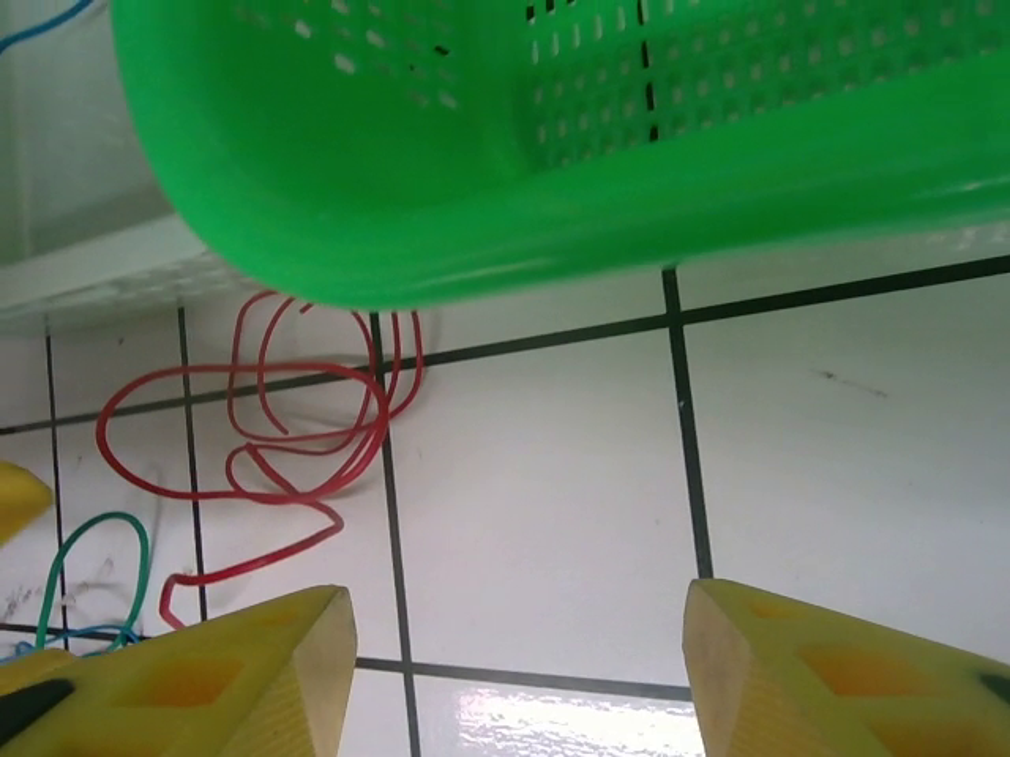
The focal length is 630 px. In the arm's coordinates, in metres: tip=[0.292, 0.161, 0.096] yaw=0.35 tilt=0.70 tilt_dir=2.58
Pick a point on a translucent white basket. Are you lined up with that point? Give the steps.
Translucent white basket: at (97, 248)
Spot straight below the gripper: (661, 528)
Offset right in the image ≈ -0.110 m
Offset up in the image ≈ 0.073 m
Image right, in the arm's axes = (cos(yaw), sin(yaw)) = (cos(0.35), sin(0.35)) = (0.939, 0.343)
Image up, in the arm's axes = (-sin(yaw), cos(yaw)) = (-0.343, 0.939)
Move = offset right × image right + offset up × image up = -0.110 × (0.939, 0.343) + 0.073 × (-0.343, 0.939) = (-0.128, 0.031) m
Target = tip + move = (0.292, 0.161) + (-0.128, 0.031) = (0.164, 0.192) m
Length of the move = √((-0.128)² + 0.031²) = 0.132 m
Lined up (within 0.02 m)? 0.132 ≥ 0.02, so no
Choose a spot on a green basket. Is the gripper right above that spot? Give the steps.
Green basket: at (376, 153)
Spot straight below the gripper: (661, 528)
Offset right in the image ≈ -0.048 m
Offset up in the image ≈ 0.093 m
Image right, in the arm's axes = (cos(yaw), sin(yaw)) = (cos(0.35), sin(0.35)) = (0.939, 0.343)
Image up, in the arm's axes = (-sin(yaw), cos(yaw)) = (-0.343, 0.939)
Move = offset right × image right + offset up × image up = -0.048 × (0.939, 0.343) + 0.093 × (-0.343, 0.939) = (-0.077, 0.071) m
Target = tip + move = (0.292, 0.161) + (-0.077, 0.071) = (0.215, 0.232) m
Length of the move = √((-0.077)² + 0.071²) = 0.105 m
Lined up (within 0.02 m)? 0.105 ≥ 0.02, so no
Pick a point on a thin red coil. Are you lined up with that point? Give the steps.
Thin red coil: at (366, 434)
Spot straight below the gripper: (661, 528)
Offset right in the image ≈ -0.099 m
Offset up in the image ≈ 0.027 m
Image right, in the arm's axes = (cos(yaw), sin(yaw)) = (cos(0.35), sin(0.35)) = (0.939, 0.343)
Image up, in the arm's axes = (-sin(yaw), cos(yaw)) = (-0.343, 0.939)
Move = offset right × image right + offset up × image up = -0.099 × (0.939, 0.343) + 0.027 × (-0.343, 0.939) = (-0.102, -0.009) m
Target = tip + move = (0.292, 0.161) + (-0.102, -0.009) = (0.190, 0.152) m
Length of the move = √((-0.102)² + (-0.009)²) = 0.102 m
Lined up (within 0.02 m)? 0.102 ≥ 0.02, so no
